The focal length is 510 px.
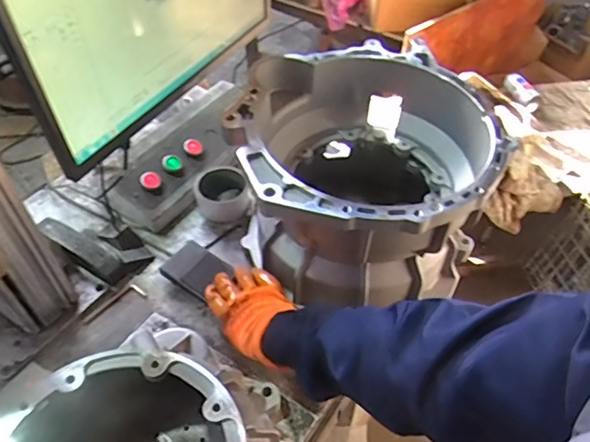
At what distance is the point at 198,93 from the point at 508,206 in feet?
2.76

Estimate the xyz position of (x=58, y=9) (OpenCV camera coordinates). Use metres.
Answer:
(-0.228, -0.204, 0.507)

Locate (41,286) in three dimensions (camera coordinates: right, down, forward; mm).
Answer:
(-320, 83, 666)

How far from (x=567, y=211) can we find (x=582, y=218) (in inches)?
1.66

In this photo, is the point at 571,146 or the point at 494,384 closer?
the point at 494,384

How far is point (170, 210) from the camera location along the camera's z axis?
0.82 meters

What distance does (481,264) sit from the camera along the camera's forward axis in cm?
175.7

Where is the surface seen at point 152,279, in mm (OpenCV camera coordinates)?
(-208, 86, 761)

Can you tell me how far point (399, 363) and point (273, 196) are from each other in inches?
8.75

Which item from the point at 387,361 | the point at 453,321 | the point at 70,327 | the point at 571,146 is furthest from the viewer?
the point at 571,146

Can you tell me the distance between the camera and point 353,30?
2112mm

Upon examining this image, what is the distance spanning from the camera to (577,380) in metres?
0.24

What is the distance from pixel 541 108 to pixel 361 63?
4.098ft

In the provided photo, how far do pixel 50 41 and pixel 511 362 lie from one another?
1.634ft

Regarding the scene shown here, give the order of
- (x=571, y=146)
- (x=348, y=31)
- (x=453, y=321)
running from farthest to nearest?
(x=348, y=31)
(x=571, y=146)
(x=453, y=321)

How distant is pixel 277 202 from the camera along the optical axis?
53.3 centimetres

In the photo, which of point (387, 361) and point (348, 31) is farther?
point (348, 31)

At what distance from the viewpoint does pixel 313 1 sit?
205.5 centimetres

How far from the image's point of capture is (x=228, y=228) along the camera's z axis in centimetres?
84.1

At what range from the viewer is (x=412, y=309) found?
404 millimetres

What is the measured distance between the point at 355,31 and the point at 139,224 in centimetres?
158.5

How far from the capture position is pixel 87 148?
0.61 meters

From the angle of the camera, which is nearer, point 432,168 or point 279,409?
point 279,409
